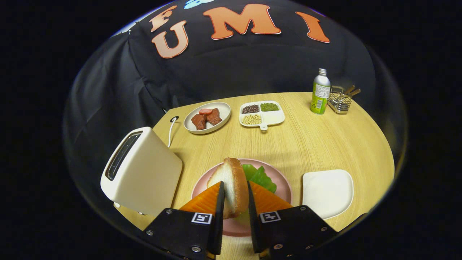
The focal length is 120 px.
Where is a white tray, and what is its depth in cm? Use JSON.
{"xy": [273, 117], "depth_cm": 38.4}
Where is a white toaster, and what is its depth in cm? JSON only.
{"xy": [142, 172], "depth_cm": 15.7}
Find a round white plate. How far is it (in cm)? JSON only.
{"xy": [222, 105], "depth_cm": 50.7}
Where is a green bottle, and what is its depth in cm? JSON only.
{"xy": [321, 84], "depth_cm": 27.4}
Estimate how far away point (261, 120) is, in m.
0.383
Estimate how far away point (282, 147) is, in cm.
29.2
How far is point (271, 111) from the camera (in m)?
0.407
